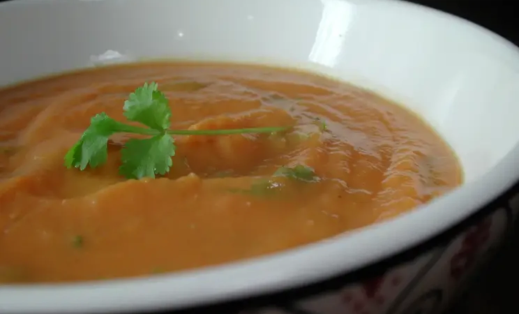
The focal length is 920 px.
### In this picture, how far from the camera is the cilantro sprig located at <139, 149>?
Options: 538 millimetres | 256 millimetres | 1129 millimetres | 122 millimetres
256 millimetres

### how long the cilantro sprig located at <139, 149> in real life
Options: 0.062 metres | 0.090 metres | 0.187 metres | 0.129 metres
0.062 metres

